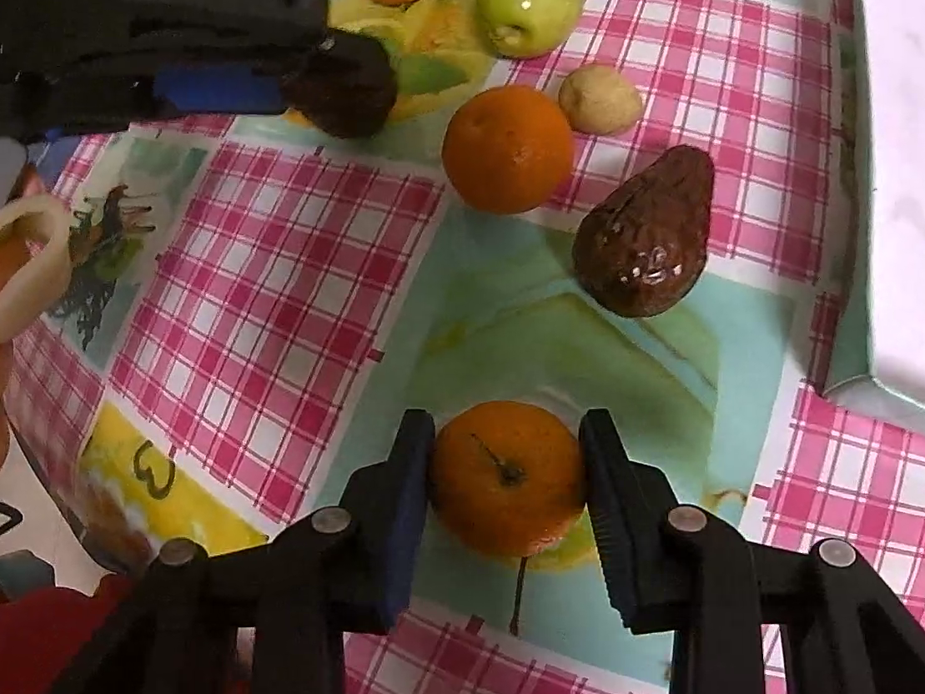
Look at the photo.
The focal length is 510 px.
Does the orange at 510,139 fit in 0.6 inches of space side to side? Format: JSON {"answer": false}
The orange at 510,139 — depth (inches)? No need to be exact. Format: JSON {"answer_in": 5}
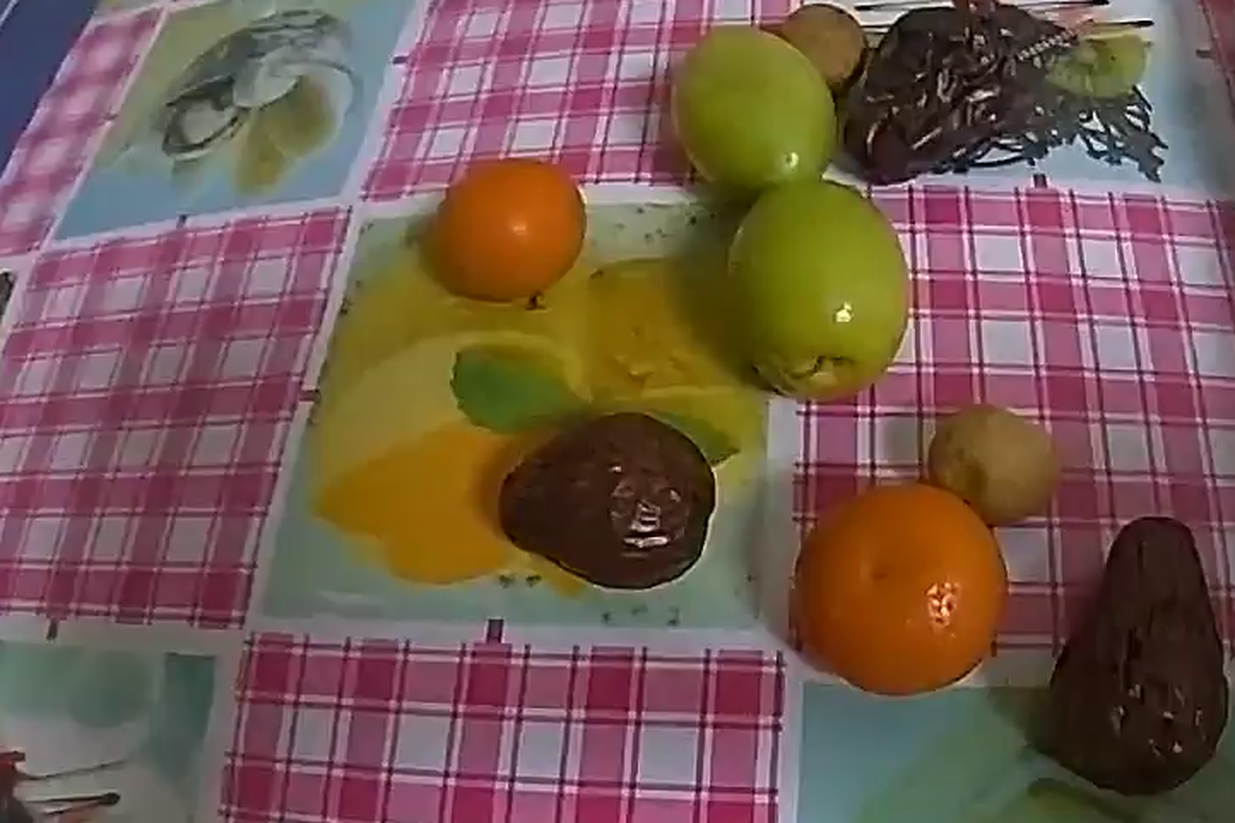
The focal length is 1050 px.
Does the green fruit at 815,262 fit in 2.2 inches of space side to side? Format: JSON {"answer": true}
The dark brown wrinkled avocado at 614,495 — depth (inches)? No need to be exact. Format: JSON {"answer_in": 7}
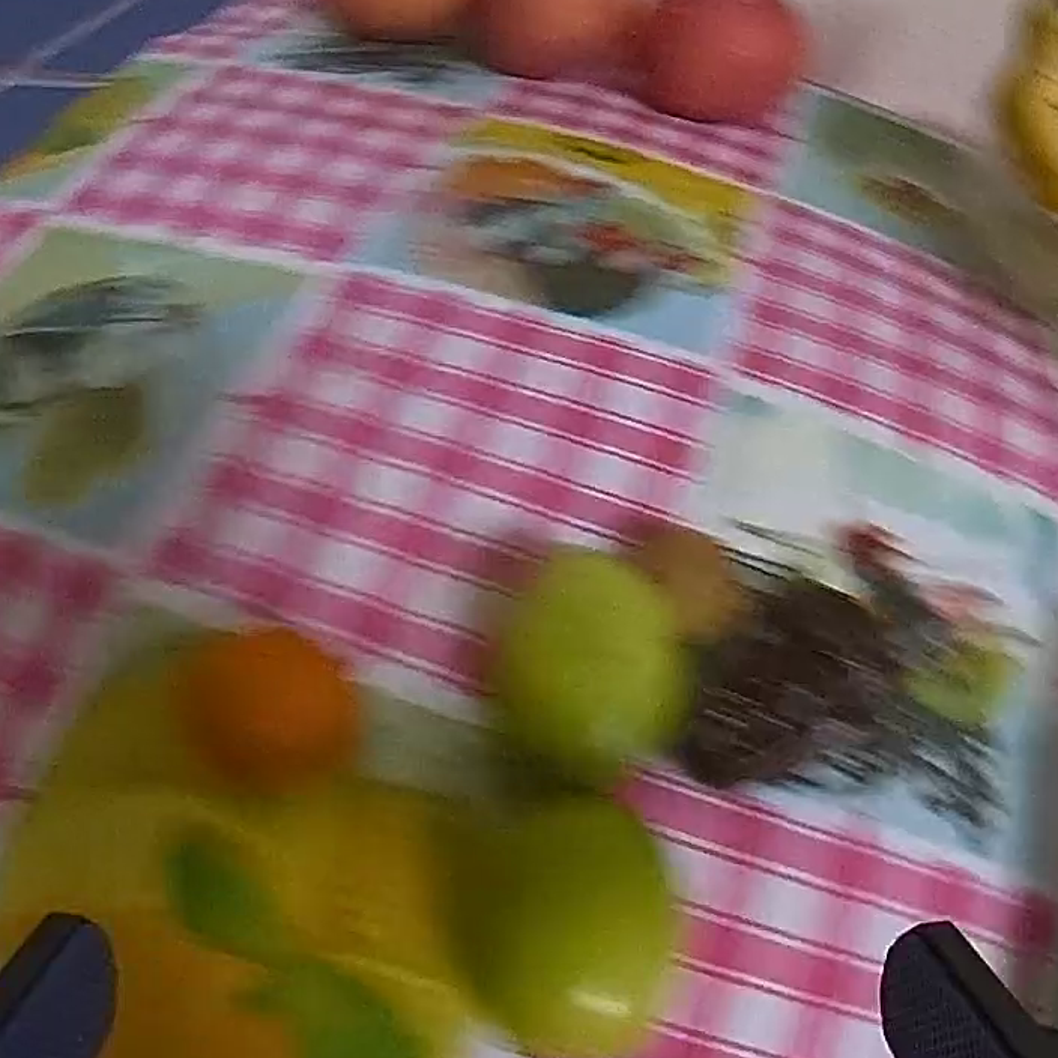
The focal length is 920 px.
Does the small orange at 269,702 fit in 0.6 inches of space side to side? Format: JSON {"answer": false}
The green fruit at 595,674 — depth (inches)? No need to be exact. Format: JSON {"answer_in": 7}
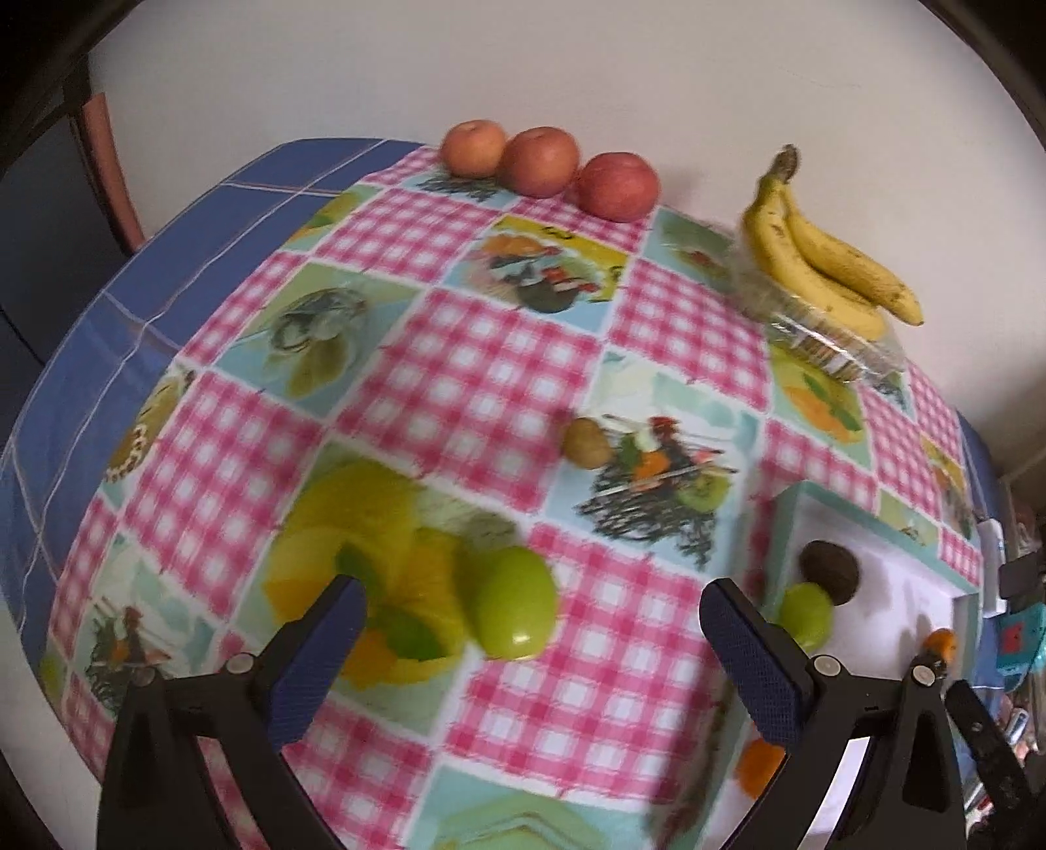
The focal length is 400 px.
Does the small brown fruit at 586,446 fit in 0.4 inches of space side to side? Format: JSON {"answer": false}
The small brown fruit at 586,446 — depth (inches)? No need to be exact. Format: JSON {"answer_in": 7}
